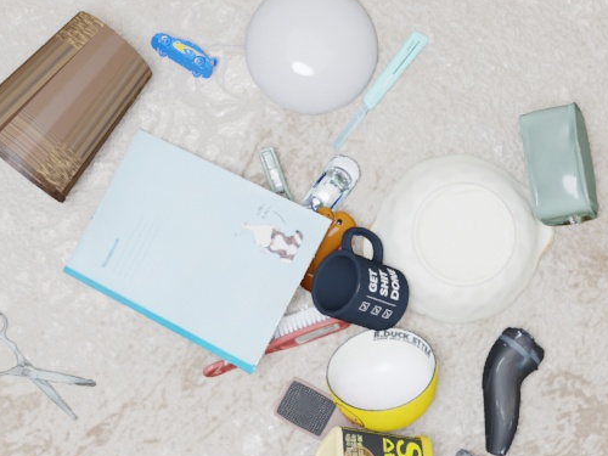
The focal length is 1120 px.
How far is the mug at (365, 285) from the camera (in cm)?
117.7
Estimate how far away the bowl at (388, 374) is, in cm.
118.6
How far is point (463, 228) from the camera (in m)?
1.184
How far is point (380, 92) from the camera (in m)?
1.236
